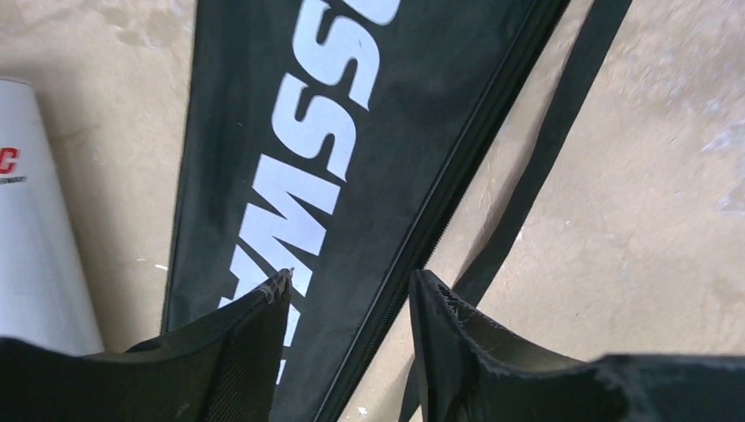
Moving sideways, through which edge could the black strap at (554, 122) leave the frame only after the longer trip: right or left? Left.
Which arrow key, right or left, moves a cursor on this image from the white tube at (47, 318) toward the black strap at (554, 122)? Right.
A puck slides from the white tube at (47, 318) horizontally toward the left border of the image. Will it go over the image's central vertical line? No.
